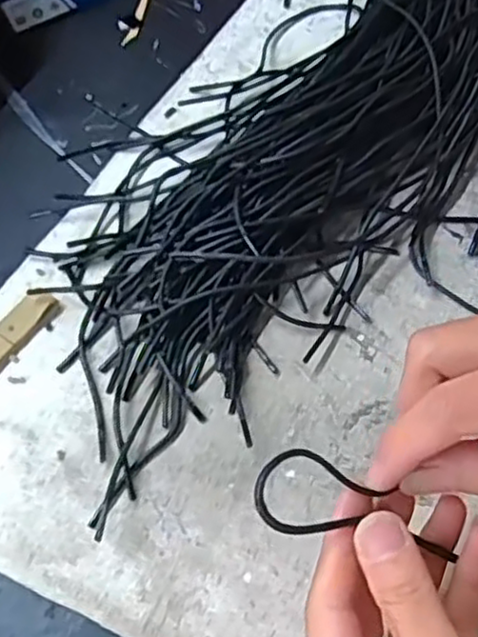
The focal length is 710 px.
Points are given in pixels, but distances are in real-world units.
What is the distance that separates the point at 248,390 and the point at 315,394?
0.102 ft

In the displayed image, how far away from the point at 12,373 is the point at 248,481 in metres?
0.126

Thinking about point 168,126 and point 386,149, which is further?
point 168,126

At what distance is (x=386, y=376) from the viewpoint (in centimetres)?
32.4

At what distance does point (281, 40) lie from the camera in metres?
0.432

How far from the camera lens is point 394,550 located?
0.225 metres

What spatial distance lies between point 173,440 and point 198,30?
0.294m

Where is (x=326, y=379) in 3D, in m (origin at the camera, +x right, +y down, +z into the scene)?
(0.042, 0.029, 0.330)

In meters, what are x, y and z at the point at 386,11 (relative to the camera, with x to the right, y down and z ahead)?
(0.083, -0.169, 0.389)

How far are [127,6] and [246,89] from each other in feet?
0.516

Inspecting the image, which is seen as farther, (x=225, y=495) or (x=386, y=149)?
(x=386, y=149)

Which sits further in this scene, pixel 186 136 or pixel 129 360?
pixel 186 136

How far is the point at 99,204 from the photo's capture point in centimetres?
38.8

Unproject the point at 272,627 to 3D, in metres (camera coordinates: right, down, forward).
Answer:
(0.015, 0.125, 0.283)

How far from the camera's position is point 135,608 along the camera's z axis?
0.968 feet

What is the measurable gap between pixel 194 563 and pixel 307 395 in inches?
3.45

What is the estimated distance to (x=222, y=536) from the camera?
0.996 ft

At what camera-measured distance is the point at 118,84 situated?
1.552ft

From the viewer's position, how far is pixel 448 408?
0.210m

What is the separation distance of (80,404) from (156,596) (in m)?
0.096

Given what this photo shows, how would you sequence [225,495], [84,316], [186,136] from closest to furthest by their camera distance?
[225,495] < [84,316] < [186,136]

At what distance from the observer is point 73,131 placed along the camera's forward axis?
459 mm

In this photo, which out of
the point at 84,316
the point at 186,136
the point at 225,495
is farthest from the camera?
the point at 186,136
